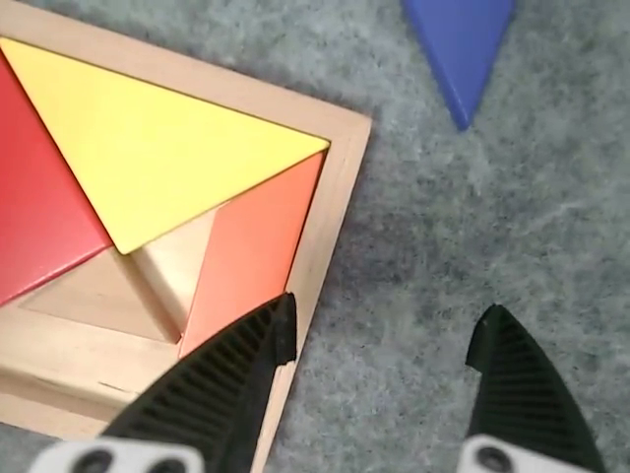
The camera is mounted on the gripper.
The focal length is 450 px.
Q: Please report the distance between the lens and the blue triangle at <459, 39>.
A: Roughly 5.0 inches from the viewpoint.
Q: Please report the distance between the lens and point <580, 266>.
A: Roughly 5.7 inches from the viewpoint.
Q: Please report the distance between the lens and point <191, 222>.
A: Roughly 5.5 inches from the viewpoint.
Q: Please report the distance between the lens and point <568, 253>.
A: Roughly 5.7 inches from the viewpoint.
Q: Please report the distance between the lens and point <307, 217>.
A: Roughly 5.3 inches from the viewpoint.
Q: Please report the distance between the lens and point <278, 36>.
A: Roughly 5.4 inches from the viewpoint.
